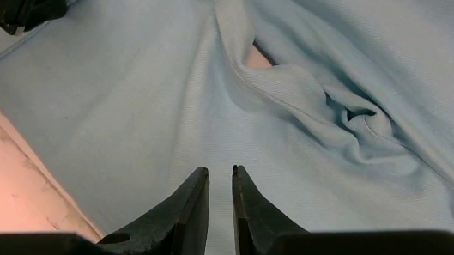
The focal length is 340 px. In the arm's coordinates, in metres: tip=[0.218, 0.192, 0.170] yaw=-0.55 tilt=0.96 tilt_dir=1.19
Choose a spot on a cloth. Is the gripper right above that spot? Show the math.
Cloth: at (372, 127)
Spot straight below the gripper: (267, 163)
Gap right in the image ≈ 0.083 m
Gap up in the image ≈ 0.027 m
Image right, in the arm's axes = (cos(yaw), sin(yaw)) = (cos(-0.55), sin(-0.55)) = (0.853, -0.523)
Image up, in the arm's axes = (-sin(yaw), cos(yaw)) = (0.523, 0.853)
Move = gap right × image right + gap up × image up = 0.083 × (0.853, -0.523) + 0.027 × (0.523, 0.853) = (0.085, -0.020) m
Goal = tip + move = (0.218, 0.192) + (0.085, -0.020) = (0.303, 0.172) m
Length of the move = √(0.085² + (-0.020)²) = 0.087 m
Lined up (within 0.02 m)? 0.087 ≥ 0.02, so no
